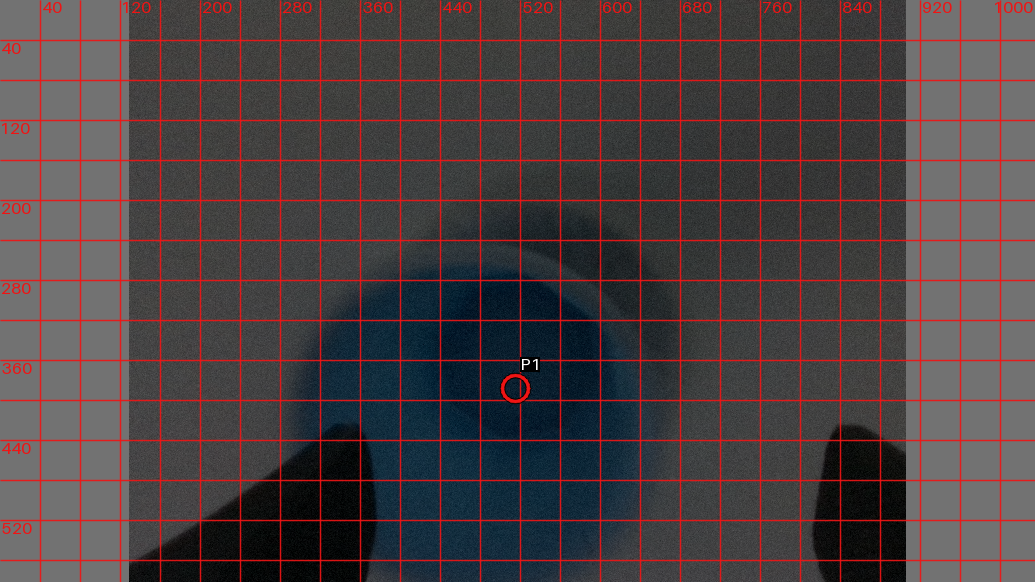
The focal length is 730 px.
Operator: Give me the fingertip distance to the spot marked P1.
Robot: 0.094 meters
